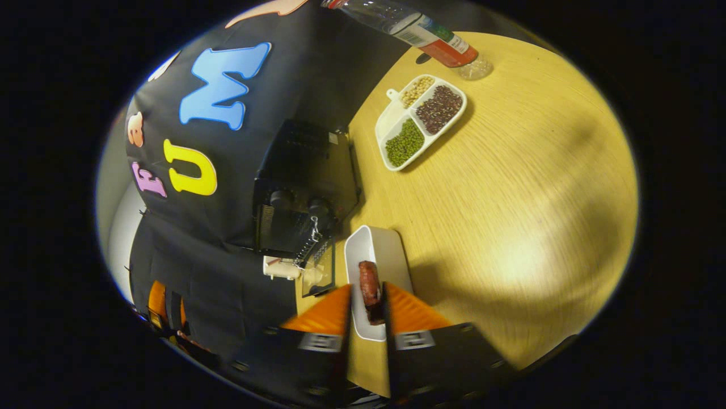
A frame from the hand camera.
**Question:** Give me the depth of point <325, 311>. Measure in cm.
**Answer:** Approx. 9.8 cm.

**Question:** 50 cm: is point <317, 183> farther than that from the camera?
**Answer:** No.

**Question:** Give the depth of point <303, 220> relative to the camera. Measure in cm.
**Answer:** Approx. 34.0 cm.

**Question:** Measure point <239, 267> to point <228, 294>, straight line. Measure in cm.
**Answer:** Approx. 41.2 cm.

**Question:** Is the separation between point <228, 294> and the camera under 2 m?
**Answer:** Yes.

